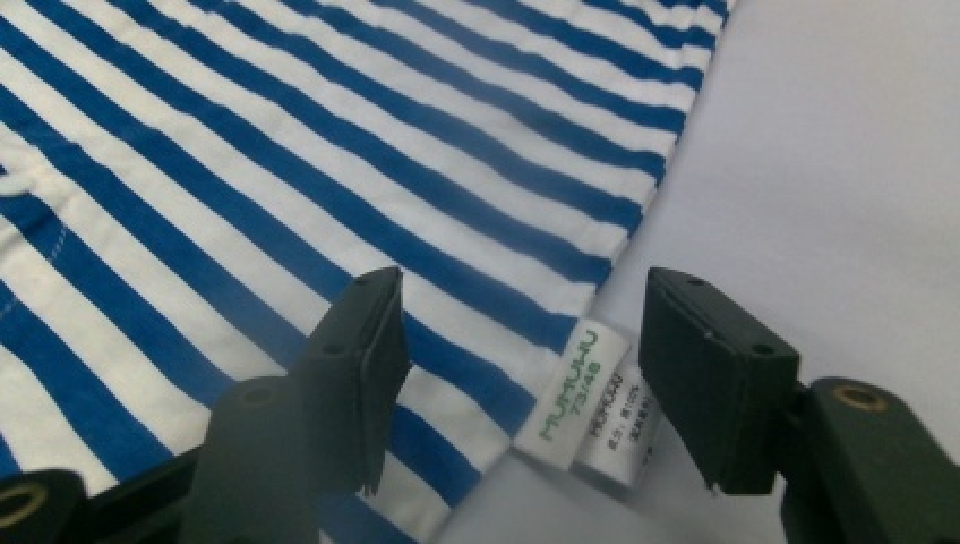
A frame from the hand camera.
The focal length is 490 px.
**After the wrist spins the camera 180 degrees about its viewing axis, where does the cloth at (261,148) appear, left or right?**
right

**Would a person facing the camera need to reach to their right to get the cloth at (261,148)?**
yes

